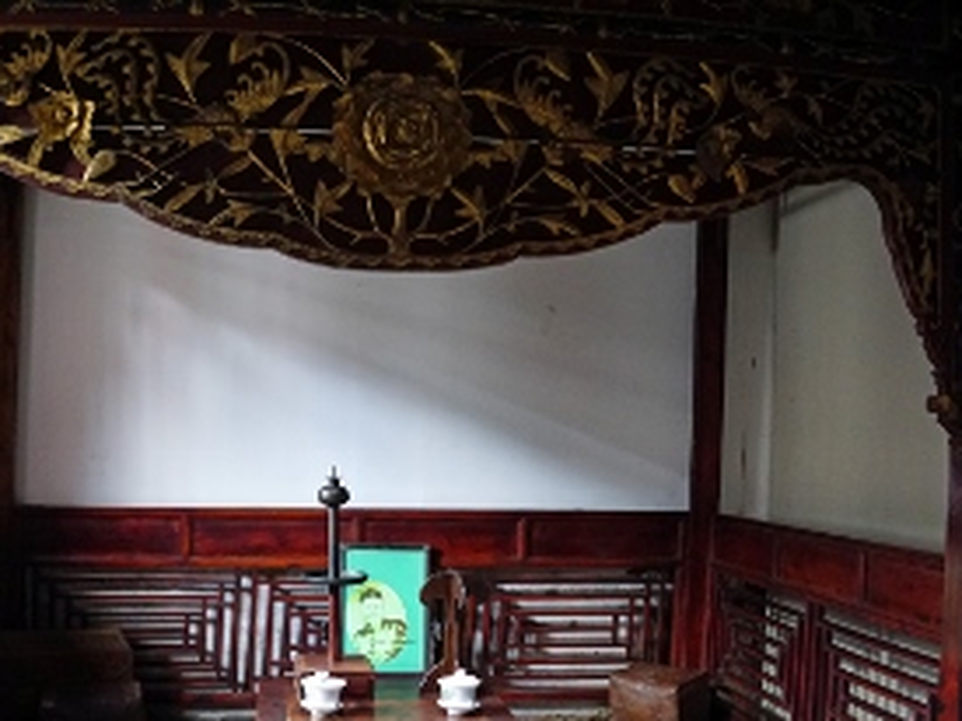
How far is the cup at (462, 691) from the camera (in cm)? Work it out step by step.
Edges: (459, 668), (459, 714)
Real size ≈ 11.0 cm
Size in the image = 714 - 668 = 46 px
Focal length ≈ 1050 px
Depth = focal length × real size / size in the image = 1050 × 11.0 / 46 = 251.1 cm
